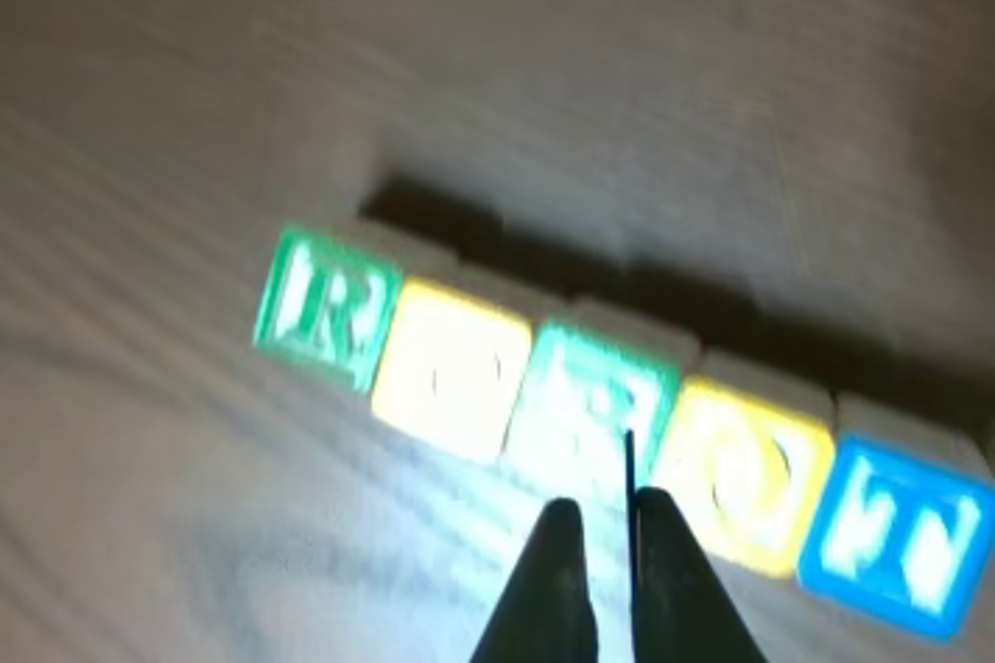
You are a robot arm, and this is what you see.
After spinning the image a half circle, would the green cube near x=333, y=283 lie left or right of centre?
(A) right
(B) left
(A) right
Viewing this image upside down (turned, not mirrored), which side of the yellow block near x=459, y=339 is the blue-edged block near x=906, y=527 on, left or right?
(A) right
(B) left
(B) left
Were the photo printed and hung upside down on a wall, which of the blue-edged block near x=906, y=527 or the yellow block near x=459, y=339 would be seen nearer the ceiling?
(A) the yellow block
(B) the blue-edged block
(B) the blue-edged block
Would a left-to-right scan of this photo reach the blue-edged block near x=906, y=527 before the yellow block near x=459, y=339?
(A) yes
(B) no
(B) no
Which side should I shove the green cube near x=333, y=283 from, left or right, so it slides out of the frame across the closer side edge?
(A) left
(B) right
(B) right
